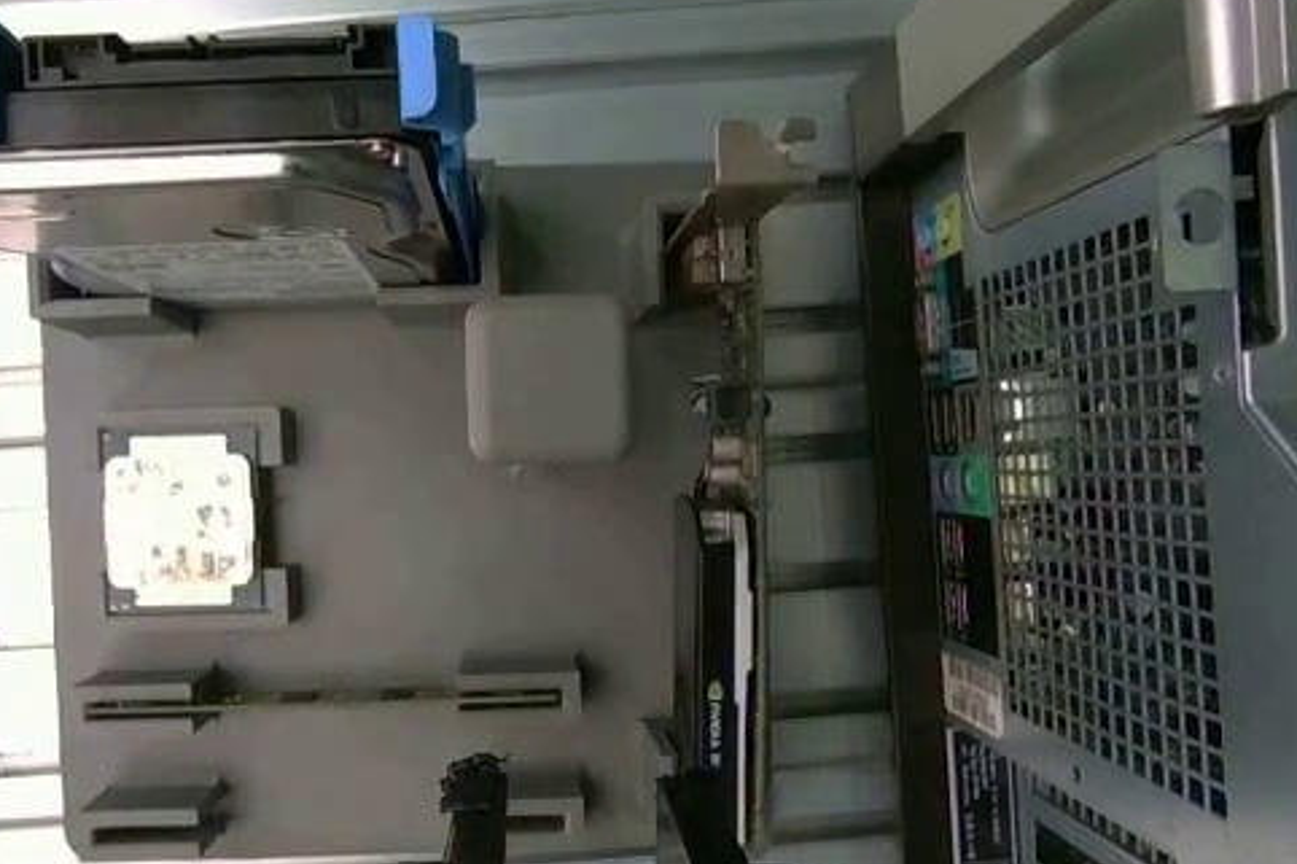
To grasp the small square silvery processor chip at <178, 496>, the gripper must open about 44 millimeters.
